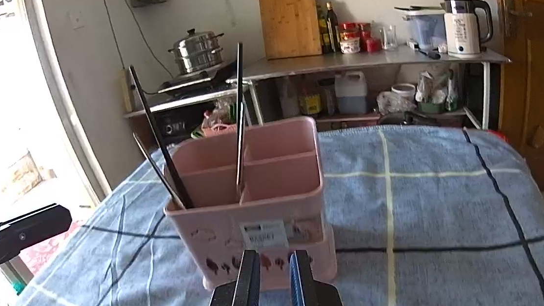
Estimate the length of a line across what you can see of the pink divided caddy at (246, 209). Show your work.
Real span ≈ 13.3 cm
Edges: (173, 221), (323, 197)
Apparent span = √((323 - 173)² + (221 - 197)²) = 152 px
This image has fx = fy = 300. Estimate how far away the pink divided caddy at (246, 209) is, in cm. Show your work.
Distance from the camera = focal length · real span / apparent span = 300 · 13.3 / 152 = 26.2 cm
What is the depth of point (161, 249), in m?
0.38
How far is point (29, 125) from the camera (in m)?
2.37
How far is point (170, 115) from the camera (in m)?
1.53
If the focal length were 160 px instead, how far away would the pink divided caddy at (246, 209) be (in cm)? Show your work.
Distance from the camera = focal length · real span / apparent span = 160 · 13.3 / 152 = 14.0 cm
